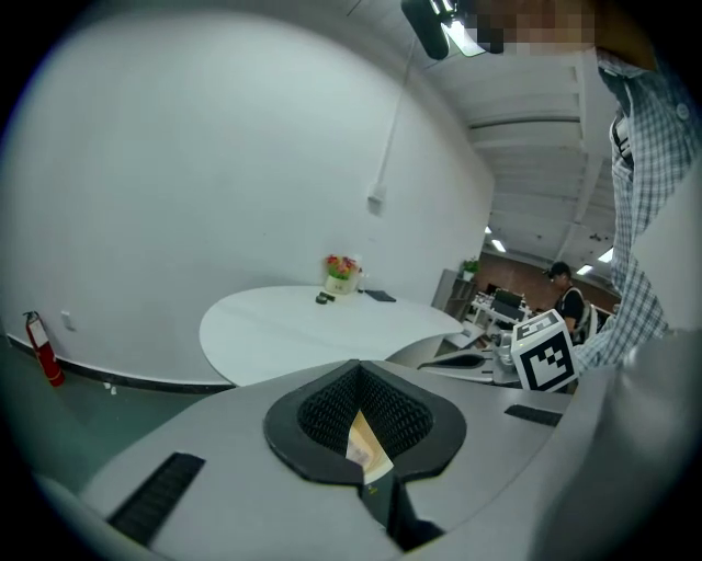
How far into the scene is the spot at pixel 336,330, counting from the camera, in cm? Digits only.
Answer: 50.5
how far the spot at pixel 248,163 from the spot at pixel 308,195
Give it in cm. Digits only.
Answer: 30.0
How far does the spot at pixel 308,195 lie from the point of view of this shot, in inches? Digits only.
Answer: 28.0
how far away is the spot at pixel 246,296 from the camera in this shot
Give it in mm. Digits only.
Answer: 542
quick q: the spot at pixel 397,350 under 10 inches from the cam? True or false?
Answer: false
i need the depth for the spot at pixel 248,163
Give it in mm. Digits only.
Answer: 537
